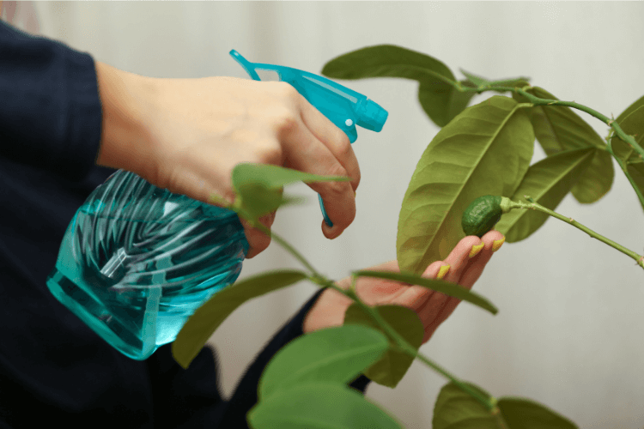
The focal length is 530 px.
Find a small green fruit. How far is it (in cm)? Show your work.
Position in the image: (482, 215)
Endpoints: (465, 234), (499, 196)
Apparent size = sqrt((499 - 465)^2 + (234 - 196)^2) = 51 px
Physical size ≈ 2.7 cm
Distance from the camera = focal length * physical size / apparent size = 530 * 2.7 / 51 = 28.1 cm
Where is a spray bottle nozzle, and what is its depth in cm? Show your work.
Position in the image: (326, 100)
Endpoints: (233, 49), (378, 131)
Apparent size = sqrt((378 - 233)^2 + (131 - 49)^2) = 167 px
Physical size ≈ 10.0 cm
Distance from the camera = focal length * physical size / apparent size = 530 * 10.0 / 167 = 31.7 cm
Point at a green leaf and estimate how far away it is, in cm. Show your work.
Position in the image: (461, 178)
Endpoints: (397, 262), (516, 102)
Apparent size = sqrt((516 - 397)^2 + (262 - 102)^2) = 199 px
Physical size ≈ 11.4 cm
Distance from the camera = focal length * physical size / apparent size = 530 * 11.4 / 199 = 30.4 cm
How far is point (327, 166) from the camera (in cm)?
28.1
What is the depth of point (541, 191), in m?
0.33
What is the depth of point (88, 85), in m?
0.24
